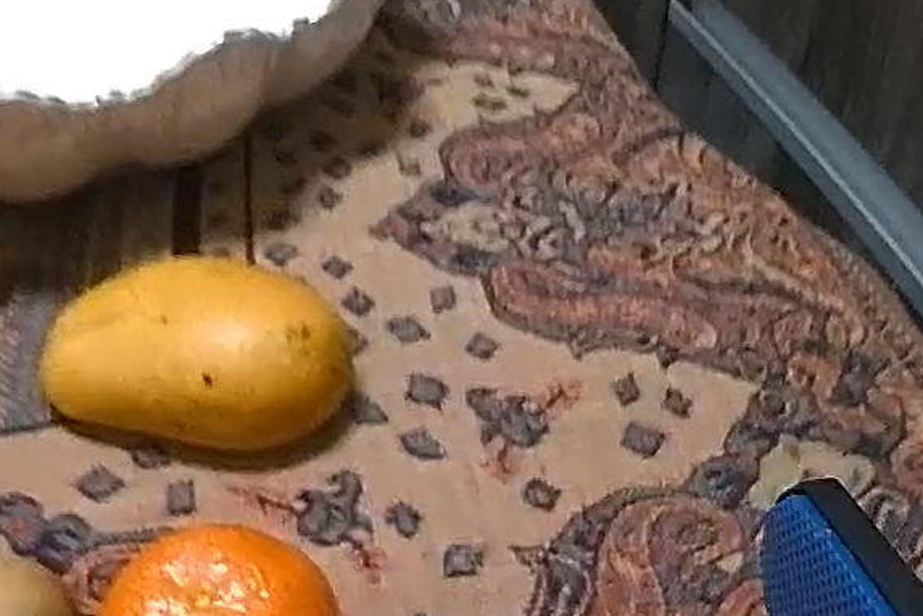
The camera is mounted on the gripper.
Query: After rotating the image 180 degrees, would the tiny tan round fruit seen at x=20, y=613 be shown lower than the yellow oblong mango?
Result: no
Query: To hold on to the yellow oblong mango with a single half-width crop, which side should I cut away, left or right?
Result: right
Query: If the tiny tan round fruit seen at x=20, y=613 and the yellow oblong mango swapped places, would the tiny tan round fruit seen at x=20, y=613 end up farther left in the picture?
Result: no
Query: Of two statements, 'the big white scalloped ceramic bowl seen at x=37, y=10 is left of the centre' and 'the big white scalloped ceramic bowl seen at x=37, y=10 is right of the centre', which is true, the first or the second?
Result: the first
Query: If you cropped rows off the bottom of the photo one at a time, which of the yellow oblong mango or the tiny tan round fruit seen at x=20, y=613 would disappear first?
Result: the tiny tan round fruit
